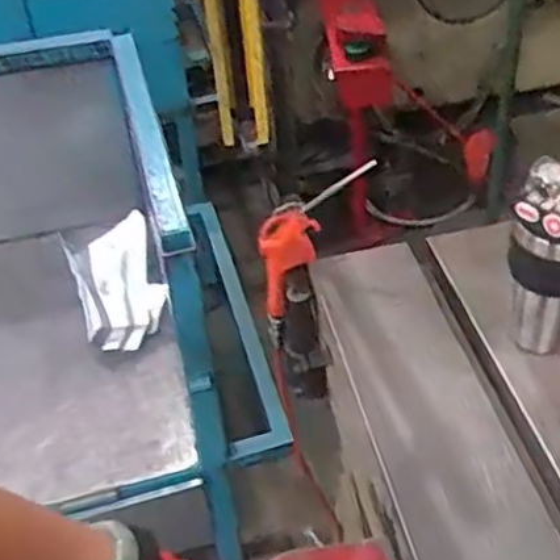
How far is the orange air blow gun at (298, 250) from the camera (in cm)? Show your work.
Edge pixels: (375, 158), (274, 340)
Physical size ~ 23.4 cm
Apparent size = sqrt((375 - 274)**2 + (340 - 158)**2) = 208 px
Focal length ~ 800 px
Depth = focal length * physical size / apparent size = 800 * 23.4 / 208 = 90.0 cm
